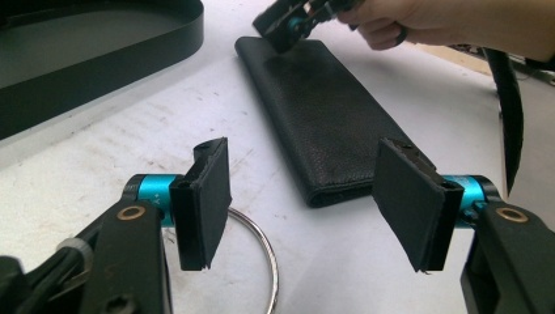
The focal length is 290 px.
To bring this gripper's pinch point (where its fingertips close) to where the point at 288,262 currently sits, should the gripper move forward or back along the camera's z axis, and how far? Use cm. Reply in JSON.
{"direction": "forward", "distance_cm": 2.9}

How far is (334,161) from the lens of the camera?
177 millimetres

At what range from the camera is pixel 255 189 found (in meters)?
0.171

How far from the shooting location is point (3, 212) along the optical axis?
5.39 inches

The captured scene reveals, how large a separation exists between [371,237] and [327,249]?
28 mm

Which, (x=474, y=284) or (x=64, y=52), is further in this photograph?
(x=64, y=52)

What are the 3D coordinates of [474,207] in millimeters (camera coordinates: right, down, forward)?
(54, 14, 78)

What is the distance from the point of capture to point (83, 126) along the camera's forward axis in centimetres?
18.5

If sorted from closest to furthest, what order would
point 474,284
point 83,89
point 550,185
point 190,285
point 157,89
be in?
point 474,284 < point 190,285 < point 83,89 < point 157,89 < point 550,185

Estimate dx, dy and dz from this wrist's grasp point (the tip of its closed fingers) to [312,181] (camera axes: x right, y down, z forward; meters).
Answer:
(0.010, 0.007, 0.051)

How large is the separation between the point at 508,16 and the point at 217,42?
0.265 meters

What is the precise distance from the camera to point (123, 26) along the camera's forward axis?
0.289 metres

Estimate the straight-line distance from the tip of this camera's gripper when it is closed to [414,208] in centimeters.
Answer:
4.4

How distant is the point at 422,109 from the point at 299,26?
13.8 cm

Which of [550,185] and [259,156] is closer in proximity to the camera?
[259,156]

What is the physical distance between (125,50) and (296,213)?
0.554ft

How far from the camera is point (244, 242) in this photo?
0.146m

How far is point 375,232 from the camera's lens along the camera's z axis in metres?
0.163

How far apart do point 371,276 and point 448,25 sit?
23.7 cm

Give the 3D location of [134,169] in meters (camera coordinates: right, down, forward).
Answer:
(-0.084, 0.007, 0.167)

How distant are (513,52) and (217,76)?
0.903ft

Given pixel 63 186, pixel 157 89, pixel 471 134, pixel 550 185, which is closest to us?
pixel 63 186

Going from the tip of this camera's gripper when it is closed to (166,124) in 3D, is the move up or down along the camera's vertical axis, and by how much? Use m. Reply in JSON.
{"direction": "up", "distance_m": 0.030}

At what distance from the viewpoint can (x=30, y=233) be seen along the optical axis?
5.20 inches

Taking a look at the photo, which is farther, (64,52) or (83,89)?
(64,52)

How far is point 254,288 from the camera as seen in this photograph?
131 millimetres

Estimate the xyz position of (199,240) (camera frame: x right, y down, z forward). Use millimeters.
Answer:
(-22, 23, 78)
